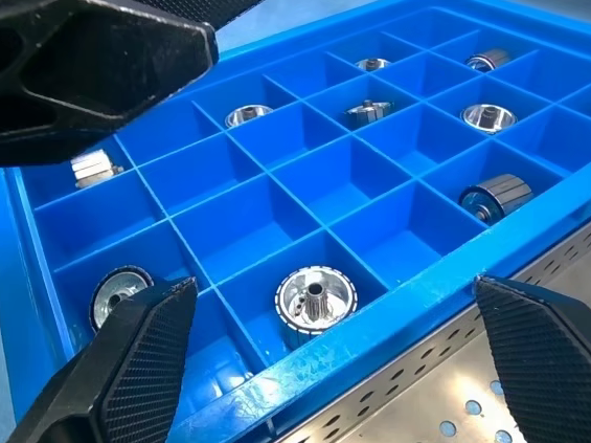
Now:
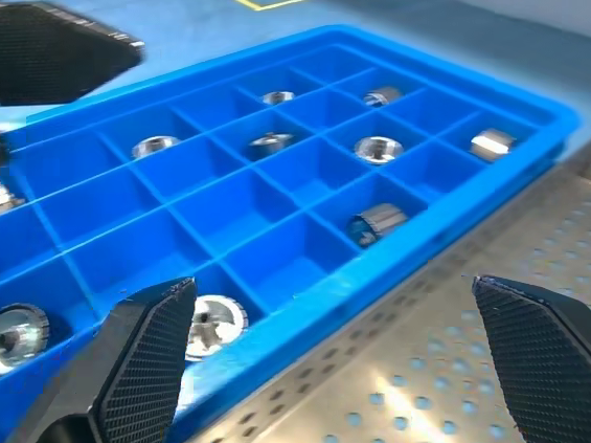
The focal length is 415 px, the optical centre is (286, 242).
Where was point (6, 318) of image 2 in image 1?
[118, 280]
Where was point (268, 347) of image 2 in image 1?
[398, 320]
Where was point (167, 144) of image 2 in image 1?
[260, 112]
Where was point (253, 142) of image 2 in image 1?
[350, 110]
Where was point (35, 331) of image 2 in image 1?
hidden
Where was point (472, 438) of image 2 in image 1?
out of view
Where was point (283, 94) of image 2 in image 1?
[378, 61]
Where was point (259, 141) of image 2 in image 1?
[356, 110]
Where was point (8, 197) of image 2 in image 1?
[110, 164]
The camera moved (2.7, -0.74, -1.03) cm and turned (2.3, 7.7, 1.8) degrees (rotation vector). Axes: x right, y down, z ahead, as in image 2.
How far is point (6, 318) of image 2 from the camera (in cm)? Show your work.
In image 1: (118, 280)
Lens distortion: small
Without the rotation = (118, 280) rotated by (-2.3, -7.7, -1.8) degrees = (50, 307)
Shift in x = 50 - 6 = 44 px
Pixels from centre = 50 - 286 = -236 px
Depth = (focal length * move right - pixels from centre * move ahead) / shift = (415 * 2.7 - (-236) * (-1.03)) / 44 = (1120.5 - 243.08) / 44 = 877.42 / 44 = 19.9 cm
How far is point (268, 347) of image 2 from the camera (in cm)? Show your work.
In image 1: (398, 320)
Lens distortion: small
Without the rotation = (398, 320) rotated by (-2.3, -7.7, -1.8) degrees = (343, 332)
Shift in x = 343 - 268 = 75 px
Pixels from centre = 343 - 286 = 57 px
Depth = (focal length * move right - pixels from centre * move ahead) / shift = (415 * 2.7 - 57 * (-1.03)) / 75 = (1120.5 - (-58.71)) / 75 = 1179.21 / 75 = 15.7 cm
